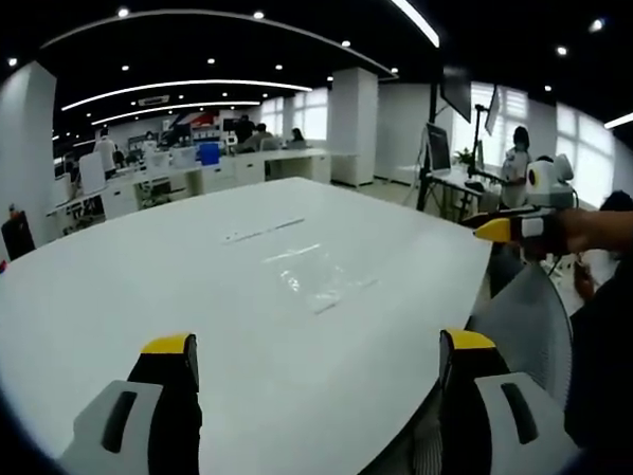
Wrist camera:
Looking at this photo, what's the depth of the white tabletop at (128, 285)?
379 millimetres

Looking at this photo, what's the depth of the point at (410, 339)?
315 millimetres

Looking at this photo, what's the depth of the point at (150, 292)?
375 millimetres

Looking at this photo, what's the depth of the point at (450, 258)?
542 millimetres

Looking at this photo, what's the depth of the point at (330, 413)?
210 millimetres

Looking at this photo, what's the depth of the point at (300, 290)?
429 millimetres

